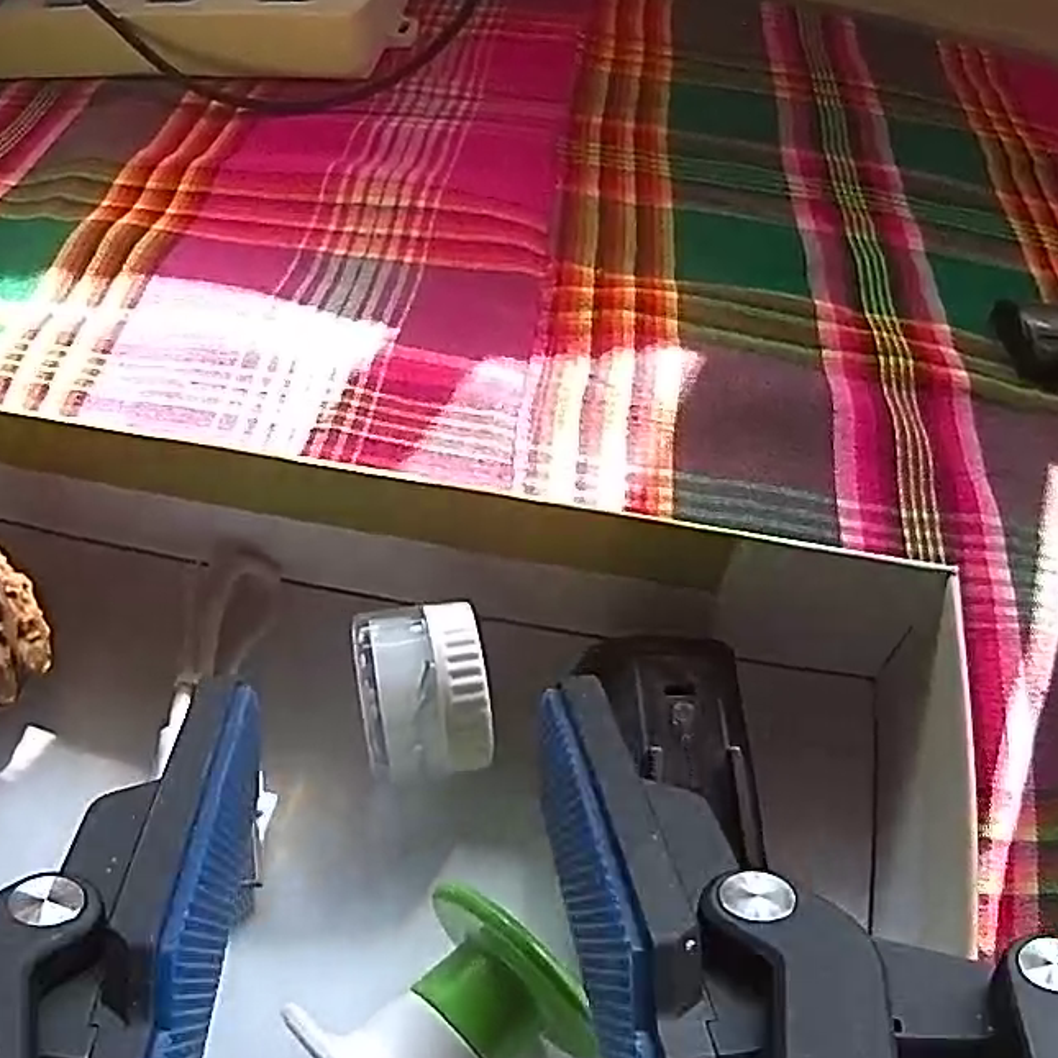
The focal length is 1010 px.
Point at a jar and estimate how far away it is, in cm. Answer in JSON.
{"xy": [422, 688], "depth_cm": 14.5}
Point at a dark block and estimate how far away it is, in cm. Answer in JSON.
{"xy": [683, 724], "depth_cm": 14.3}
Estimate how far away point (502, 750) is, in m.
0.163
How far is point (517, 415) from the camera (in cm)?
21.7
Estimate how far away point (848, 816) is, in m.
0.151
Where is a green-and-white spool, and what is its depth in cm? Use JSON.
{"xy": [453, 1004], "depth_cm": 11.4}
